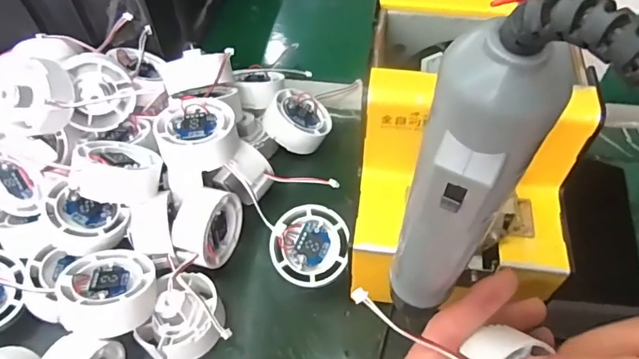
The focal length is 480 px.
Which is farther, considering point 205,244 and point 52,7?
point 52,7

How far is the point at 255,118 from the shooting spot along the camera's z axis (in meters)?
0.413

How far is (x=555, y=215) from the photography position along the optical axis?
28.1 cm

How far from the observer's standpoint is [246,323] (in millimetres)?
327

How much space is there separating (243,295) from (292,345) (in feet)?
0.165

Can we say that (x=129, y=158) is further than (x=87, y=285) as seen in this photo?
Yes

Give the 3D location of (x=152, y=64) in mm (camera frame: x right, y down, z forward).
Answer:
(-145, -100, 423)

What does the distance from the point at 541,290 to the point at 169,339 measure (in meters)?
0.227

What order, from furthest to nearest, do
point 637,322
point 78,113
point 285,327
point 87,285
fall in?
point 78,113 → point 285,327 → point 87,285 → point 637,322

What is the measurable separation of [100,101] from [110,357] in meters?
0.178

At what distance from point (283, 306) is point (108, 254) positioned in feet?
0.393

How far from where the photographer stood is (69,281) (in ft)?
0.968

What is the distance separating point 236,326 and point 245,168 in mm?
110

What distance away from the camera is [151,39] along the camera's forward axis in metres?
0.423

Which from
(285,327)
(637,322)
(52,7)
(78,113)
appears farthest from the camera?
(52,7)

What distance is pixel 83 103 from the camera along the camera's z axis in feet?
1.149

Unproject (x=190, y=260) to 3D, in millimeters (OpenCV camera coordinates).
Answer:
(-86, 54, 330)

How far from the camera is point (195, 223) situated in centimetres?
32.7

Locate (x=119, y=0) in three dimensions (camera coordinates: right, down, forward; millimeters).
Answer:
(-166, -149, 406)

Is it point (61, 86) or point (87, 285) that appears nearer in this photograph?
point (87, 285)

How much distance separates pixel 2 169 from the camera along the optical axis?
0.339m

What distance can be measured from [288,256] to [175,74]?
0.177 m

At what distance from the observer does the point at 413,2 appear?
30.5 cm
